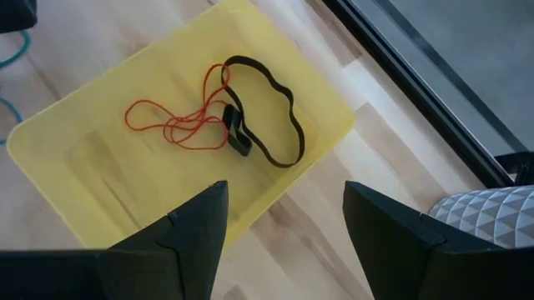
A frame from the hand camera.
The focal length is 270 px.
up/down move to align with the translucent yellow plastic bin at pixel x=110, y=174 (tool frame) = Down 6.6 cm.
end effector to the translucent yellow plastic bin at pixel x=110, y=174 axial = 15.6 cm.
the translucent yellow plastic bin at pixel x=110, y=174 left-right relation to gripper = Left.
